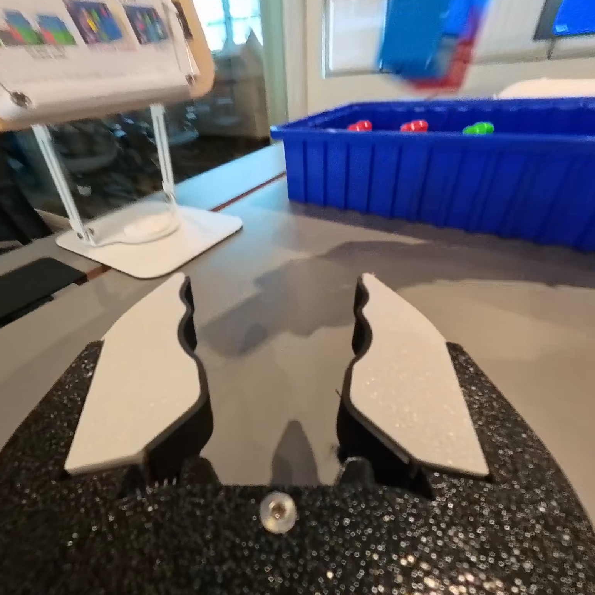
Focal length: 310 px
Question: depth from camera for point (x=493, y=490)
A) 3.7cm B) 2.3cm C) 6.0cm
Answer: C

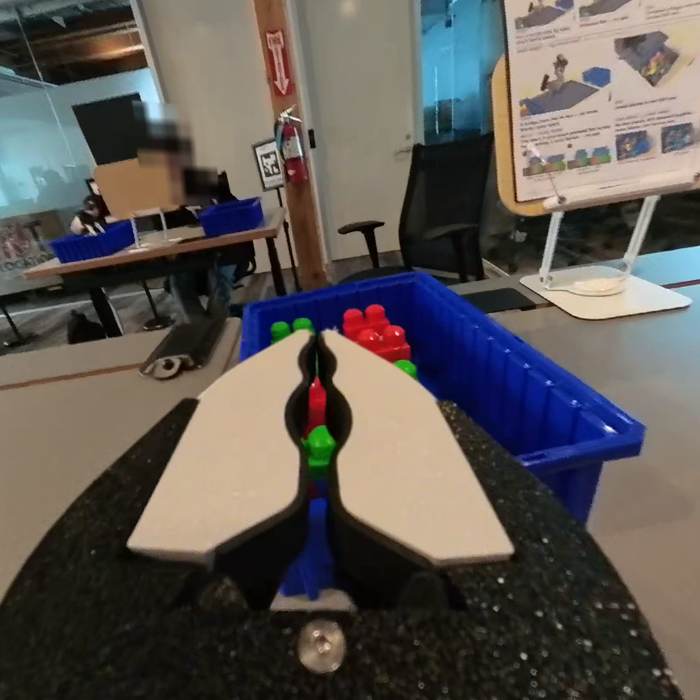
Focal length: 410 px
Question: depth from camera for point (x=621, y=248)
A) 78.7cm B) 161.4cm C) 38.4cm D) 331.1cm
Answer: D

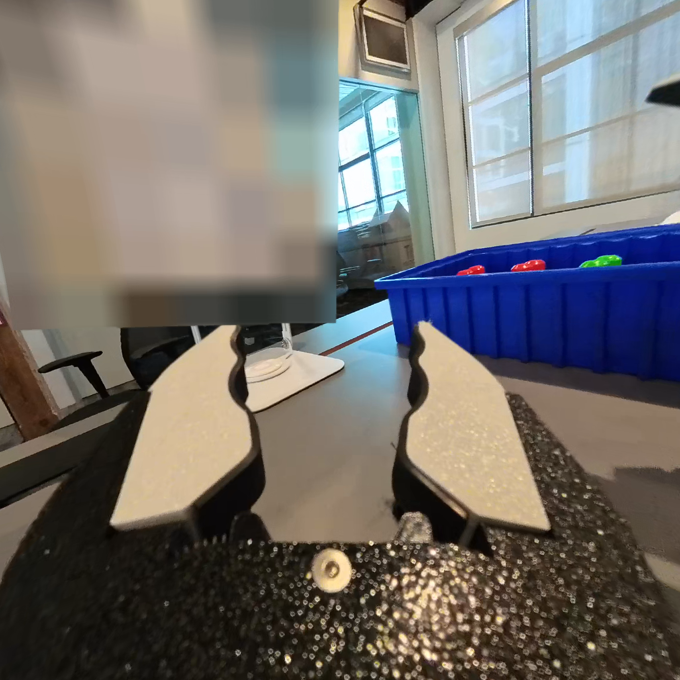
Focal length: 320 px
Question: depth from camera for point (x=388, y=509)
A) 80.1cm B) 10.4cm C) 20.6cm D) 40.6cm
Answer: C

